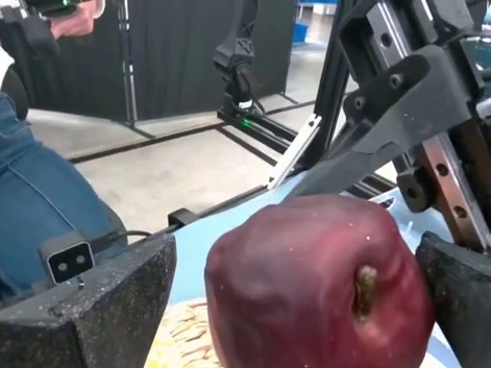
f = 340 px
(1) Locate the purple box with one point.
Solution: Purple box not visible.
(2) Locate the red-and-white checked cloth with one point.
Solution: Not in view.
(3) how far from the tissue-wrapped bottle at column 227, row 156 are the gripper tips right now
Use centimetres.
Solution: Not in the image.
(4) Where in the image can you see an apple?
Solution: column 311, row 292
